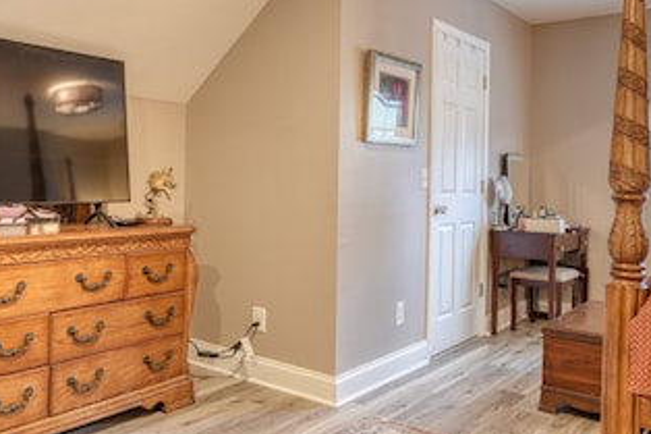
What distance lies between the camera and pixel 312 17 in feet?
10.1

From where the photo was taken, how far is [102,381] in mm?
2541

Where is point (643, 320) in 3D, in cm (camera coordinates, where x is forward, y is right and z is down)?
(242, 110, 36)

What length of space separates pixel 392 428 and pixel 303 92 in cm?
160

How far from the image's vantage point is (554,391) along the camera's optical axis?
3.18 meters

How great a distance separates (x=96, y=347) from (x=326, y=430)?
1.04 meters

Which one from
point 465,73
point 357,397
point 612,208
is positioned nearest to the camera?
point 357,397

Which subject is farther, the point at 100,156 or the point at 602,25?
the point at 602,25

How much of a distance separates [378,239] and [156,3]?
1.63 metres

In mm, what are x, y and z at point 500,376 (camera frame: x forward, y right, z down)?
(3692, 938, 872)

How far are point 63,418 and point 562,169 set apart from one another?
4262 millimetres

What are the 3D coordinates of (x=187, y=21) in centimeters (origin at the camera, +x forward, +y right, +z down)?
(306, -71, -99)

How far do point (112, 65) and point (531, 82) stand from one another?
369 cm

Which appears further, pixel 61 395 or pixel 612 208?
pixel 612 208

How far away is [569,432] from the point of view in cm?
296

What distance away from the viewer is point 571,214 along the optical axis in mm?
5274

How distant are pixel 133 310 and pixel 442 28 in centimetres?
252

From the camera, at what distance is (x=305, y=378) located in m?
3.14

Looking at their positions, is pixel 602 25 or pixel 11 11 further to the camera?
pixel 602 25

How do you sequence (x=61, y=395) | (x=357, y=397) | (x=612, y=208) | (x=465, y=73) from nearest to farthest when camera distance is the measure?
(x=61, y=395) → (x=357, y=397) → (x=465, y=73) → (x=612, y=208)

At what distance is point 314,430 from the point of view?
276 cm

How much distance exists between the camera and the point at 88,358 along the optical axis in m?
2.48

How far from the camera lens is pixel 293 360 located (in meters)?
3.20
